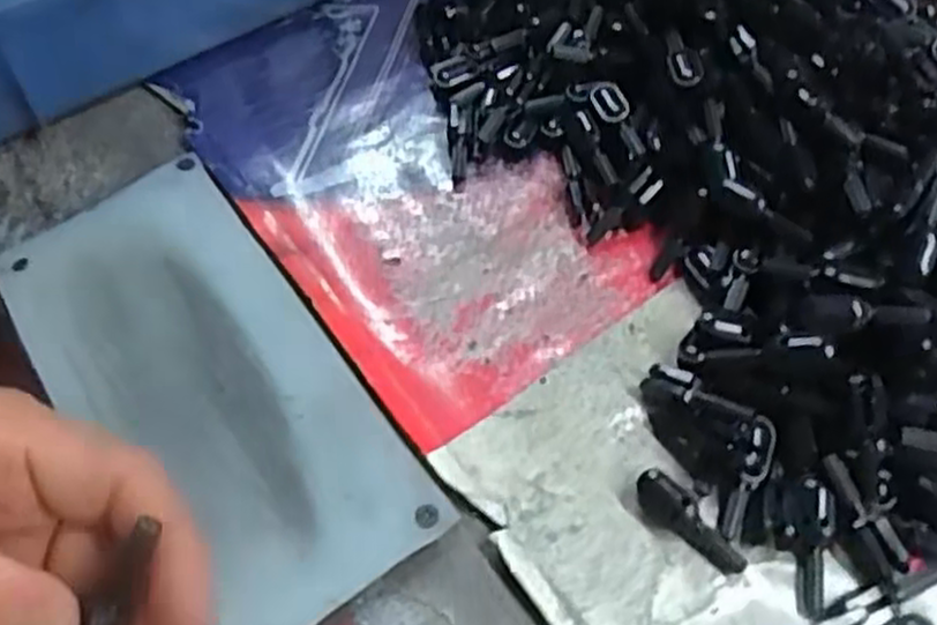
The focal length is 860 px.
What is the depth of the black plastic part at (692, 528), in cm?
29.2
